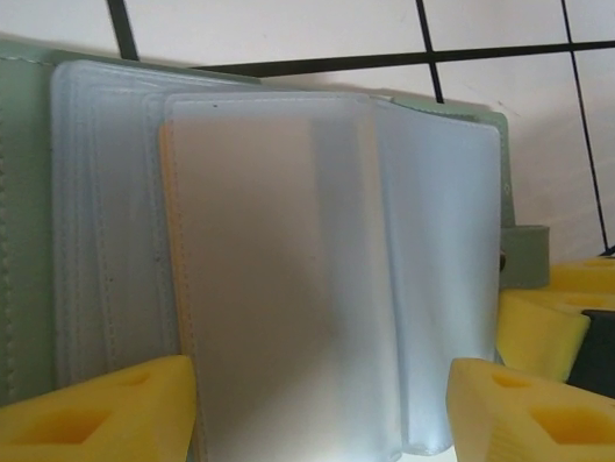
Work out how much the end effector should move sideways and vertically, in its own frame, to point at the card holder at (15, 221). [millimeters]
57 mm left / 33 mm up.
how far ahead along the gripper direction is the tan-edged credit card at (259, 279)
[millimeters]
Around 19 mm.
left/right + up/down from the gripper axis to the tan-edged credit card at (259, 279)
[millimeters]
14 mm left / 11 mm up.
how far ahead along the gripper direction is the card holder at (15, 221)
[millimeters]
Around 5 mm.
